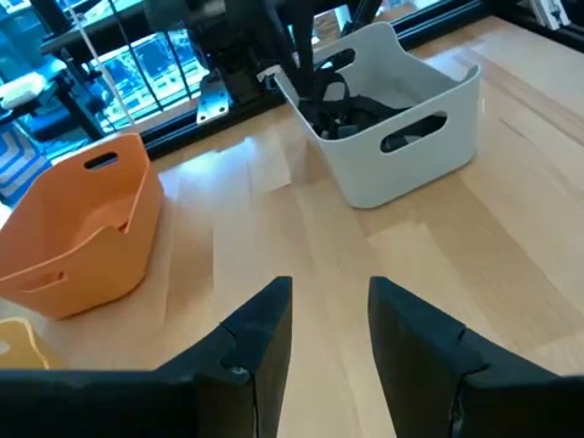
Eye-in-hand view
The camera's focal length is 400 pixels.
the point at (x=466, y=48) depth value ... 491 mm.
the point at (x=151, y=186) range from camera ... 455 mm.
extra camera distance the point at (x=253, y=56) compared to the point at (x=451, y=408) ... 485 mm.
